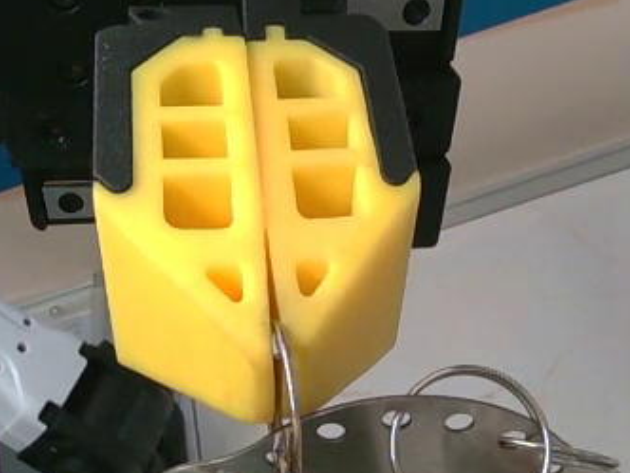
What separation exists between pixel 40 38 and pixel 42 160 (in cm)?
2.8

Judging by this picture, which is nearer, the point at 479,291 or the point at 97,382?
the point at 97,382

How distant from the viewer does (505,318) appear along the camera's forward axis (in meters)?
0.597

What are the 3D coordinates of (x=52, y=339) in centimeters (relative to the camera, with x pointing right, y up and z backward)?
(-15.3, -6.0, -42.7)

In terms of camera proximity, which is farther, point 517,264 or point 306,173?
point 517,264

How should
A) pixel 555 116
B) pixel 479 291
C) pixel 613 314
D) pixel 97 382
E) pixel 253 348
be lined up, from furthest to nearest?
pixel 555 116, pixel 479 291, pixel 613 314, pixel 97 382, pixel 253 348

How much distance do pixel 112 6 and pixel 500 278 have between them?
0.533 metres

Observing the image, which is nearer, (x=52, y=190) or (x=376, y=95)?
(x=376, y=95)

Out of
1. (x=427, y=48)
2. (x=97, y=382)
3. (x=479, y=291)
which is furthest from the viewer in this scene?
(x=479, y=291)

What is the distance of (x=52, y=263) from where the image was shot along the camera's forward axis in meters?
0.752

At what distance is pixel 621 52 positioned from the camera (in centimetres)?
76.0

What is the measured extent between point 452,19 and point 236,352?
0.104 metres

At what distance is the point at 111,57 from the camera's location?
12.4 cm

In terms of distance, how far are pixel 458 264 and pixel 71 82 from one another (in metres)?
0.540

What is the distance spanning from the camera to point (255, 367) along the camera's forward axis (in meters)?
0.097

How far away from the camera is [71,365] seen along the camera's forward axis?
425 millimetres

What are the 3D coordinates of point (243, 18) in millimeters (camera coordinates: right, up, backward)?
(-13, 39, -136)

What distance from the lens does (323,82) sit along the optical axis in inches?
5.07

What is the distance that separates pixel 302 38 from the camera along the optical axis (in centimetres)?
13.3

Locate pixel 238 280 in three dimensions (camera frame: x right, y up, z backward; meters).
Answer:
(-0.011, -0.006, -0.103)

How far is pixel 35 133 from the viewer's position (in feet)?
0.518

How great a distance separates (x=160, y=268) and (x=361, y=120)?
4.2cm

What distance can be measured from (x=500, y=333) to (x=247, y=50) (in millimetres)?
494
